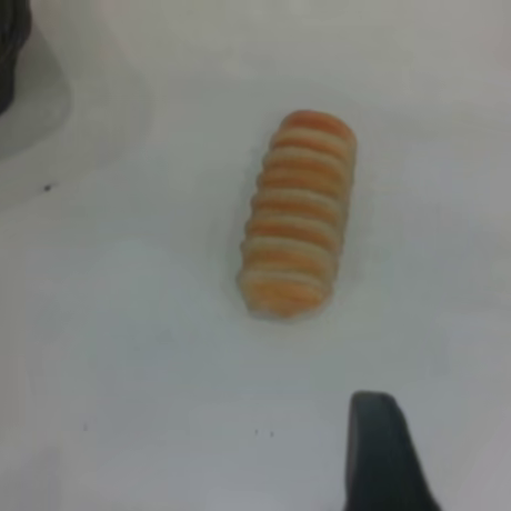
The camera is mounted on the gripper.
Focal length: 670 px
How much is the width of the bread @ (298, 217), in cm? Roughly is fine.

Somewhere near 6 centimetres.

